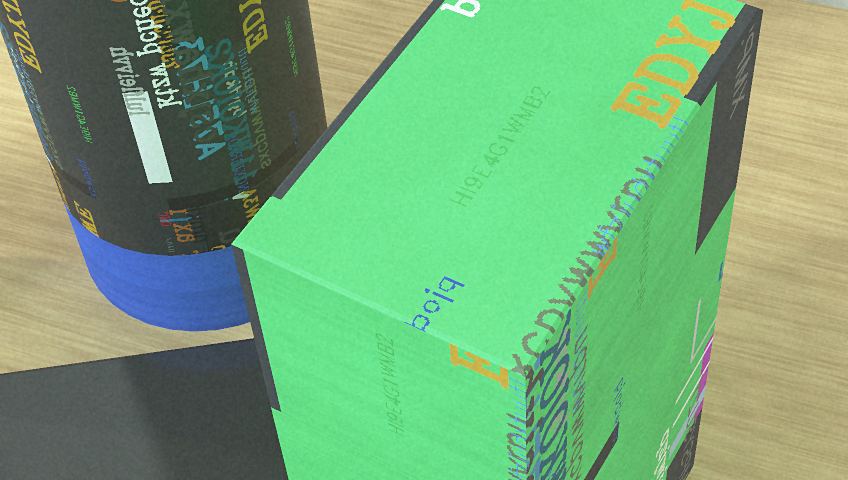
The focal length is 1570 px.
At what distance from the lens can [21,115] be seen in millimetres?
574

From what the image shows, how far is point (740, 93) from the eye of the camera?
0.33 metres

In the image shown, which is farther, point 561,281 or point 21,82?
point 21,82

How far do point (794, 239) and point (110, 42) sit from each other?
0.780ft

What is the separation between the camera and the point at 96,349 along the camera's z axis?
1.660ft

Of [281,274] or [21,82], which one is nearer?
[281,274]

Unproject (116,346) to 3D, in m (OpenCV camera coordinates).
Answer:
(-0.099, 0.034, 0.506)

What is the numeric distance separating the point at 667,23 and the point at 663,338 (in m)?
0.08

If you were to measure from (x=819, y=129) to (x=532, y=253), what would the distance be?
0.953 feet

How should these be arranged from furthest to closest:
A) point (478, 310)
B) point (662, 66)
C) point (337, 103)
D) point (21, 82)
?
1. point (337, 103)
2. point (21, 82)
3. point (662, 66)
4. point (478, 310)

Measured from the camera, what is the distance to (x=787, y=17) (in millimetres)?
583

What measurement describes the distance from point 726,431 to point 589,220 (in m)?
0.20

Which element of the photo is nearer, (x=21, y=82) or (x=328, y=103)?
(x=21, y=82)

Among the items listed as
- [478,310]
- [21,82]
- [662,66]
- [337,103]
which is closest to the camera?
[478,310]

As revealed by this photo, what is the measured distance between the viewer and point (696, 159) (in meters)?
0.32

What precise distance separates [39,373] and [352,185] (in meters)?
0.23

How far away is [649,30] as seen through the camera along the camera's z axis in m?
0.32

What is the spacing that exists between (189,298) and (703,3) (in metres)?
0.23

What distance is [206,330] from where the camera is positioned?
508 millimetres

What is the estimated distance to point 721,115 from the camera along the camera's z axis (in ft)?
1.07

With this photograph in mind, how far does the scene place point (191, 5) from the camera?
0.40 meters

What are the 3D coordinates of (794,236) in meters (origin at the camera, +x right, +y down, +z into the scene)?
(0.123, -0.001, 0.519)

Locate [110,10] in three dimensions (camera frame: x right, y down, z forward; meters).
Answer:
(-0.080, -0.058, 0.398)
